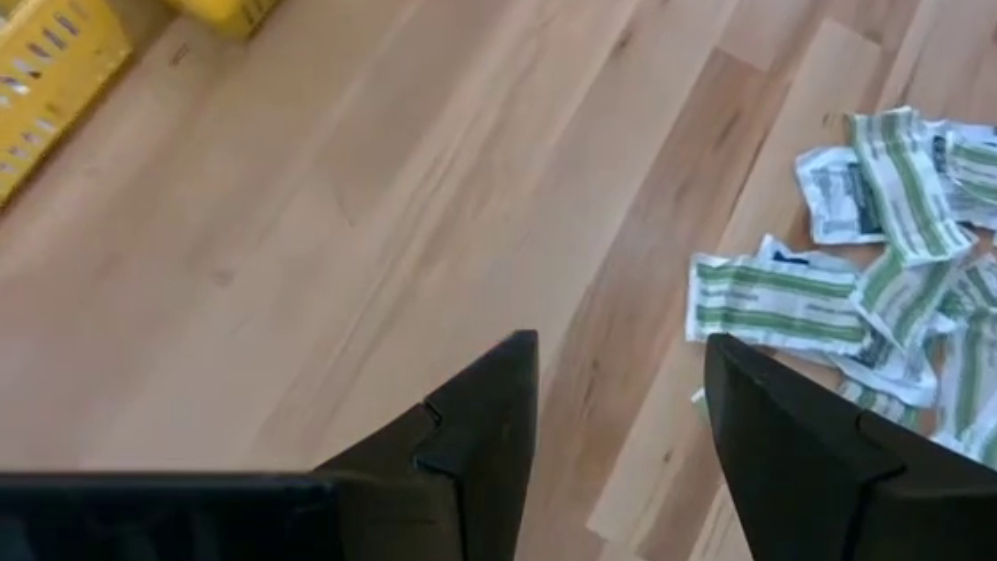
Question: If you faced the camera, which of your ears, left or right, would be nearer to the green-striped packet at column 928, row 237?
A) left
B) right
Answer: A) left

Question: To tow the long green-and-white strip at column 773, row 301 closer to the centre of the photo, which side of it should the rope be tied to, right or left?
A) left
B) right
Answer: A) left

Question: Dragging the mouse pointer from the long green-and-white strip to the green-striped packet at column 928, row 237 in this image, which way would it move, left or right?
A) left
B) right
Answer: B) right

